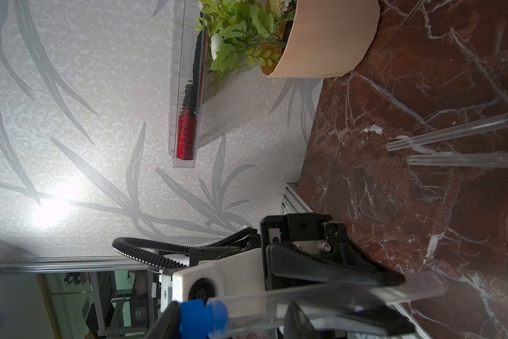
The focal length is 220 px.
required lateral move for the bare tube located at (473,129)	right
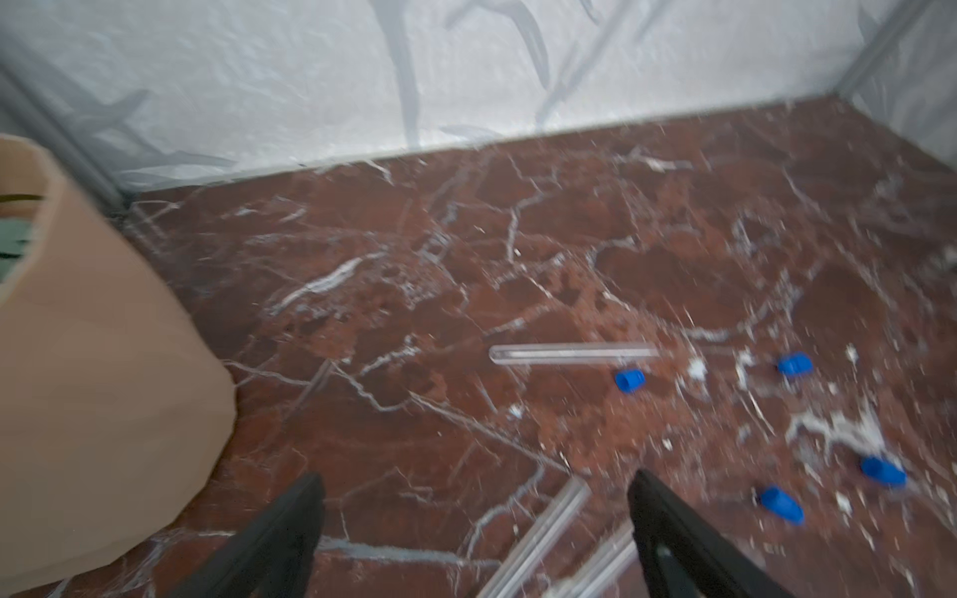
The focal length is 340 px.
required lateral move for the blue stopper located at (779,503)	right
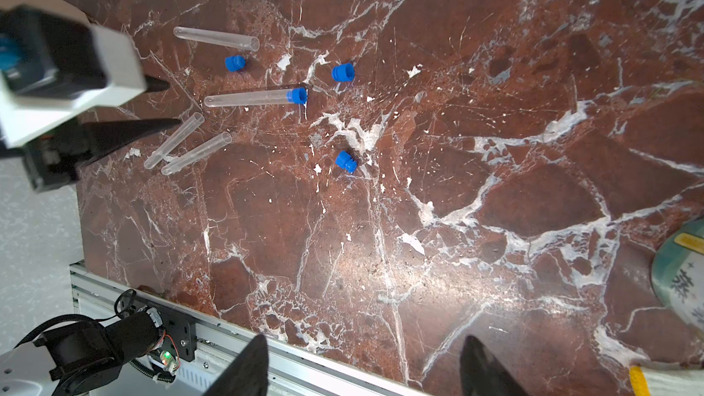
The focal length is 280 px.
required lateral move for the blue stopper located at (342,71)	left
